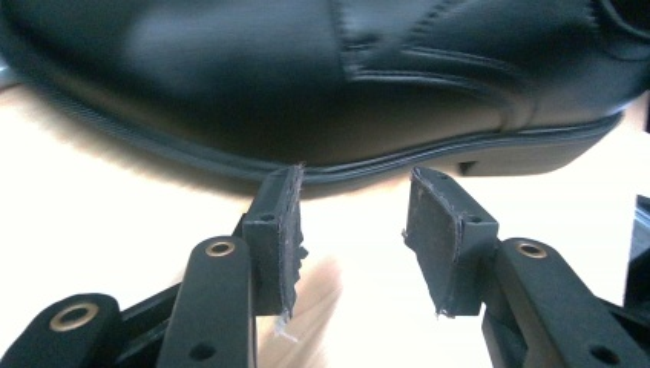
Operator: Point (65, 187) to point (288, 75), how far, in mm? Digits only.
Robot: 101
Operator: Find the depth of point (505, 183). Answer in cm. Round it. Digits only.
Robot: 18
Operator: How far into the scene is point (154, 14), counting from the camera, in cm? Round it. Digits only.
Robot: 11
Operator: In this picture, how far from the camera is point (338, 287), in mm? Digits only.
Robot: 134
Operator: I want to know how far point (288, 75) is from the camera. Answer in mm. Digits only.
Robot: 114
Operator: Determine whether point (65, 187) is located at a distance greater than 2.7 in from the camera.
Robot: yes
